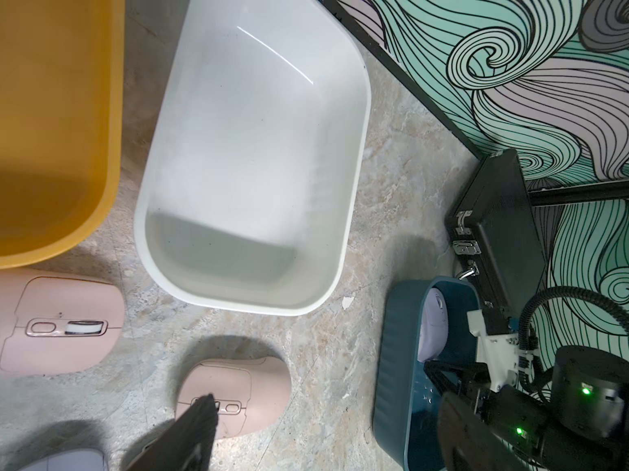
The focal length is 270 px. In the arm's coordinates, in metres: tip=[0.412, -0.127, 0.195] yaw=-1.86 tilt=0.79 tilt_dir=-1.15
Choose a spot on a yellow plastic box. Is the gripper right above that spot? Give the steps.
Yellow plastic box: pixel (25, 125)
Where the gripper would land: (200, 314)
Offset right in the picture: about -0.105 m
Offset up in the picture: about 0.126 m
Picture right, in the arm's axes = (cos(yaw), sin(yaw)) = (cos(-1.86), sin(-1.86)) = (-0.285, -0.958)
Picture up, in the arm's axes = (-sin(yaw), cos(yaw)) = (0.958, -0.285)
Move = offset right * picture right + offset up * picture up = -0.105 * (-0.285, -0.958) + 0.126 * (0.958, -0.285) = (0.151, 0.065) m
Target = tip + move = (0.412, -0.127) + (0.151, 0.065) = (0.563, -0.062) m
Distance to move = sqrt(0.151^2 + 0.065^2) = 0.164 m
Lined up (within 0.02 m)? 0.164 >= 0.02, so no
